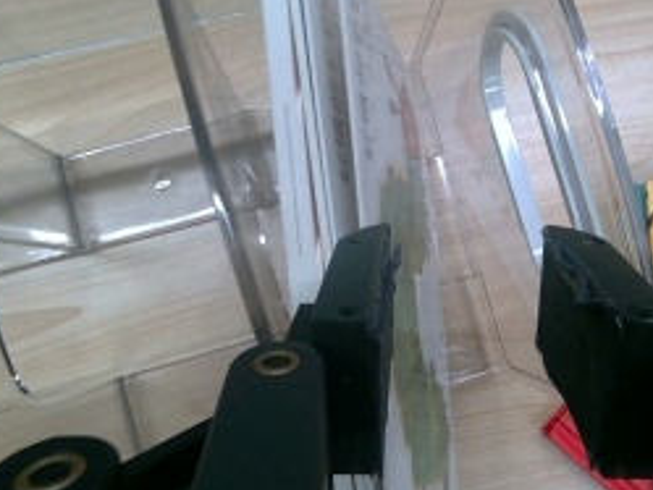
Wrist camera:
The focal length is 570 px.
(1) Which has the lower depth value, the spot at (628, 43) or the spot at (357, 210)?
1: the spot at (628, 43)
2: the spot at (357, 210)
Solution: 2: the spot at (357, 210)
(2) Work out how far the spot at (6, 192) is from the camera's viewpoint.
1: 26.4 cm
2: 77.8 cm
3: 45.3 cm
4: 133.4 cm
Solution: 1: 26.4 cm
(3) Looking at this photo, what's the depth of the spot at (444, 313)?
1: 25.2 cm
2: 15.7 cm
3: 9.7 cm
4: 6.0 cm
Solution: 1: 25.2 cm
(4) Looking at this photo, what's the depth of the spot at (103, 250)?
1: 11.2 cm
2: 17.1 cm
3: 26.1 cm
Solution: 3: 26.1 cm
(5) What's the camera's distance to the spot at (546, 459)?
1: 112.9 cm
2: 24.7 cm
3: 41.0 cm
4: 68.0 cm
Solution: 2: 24.7 cm
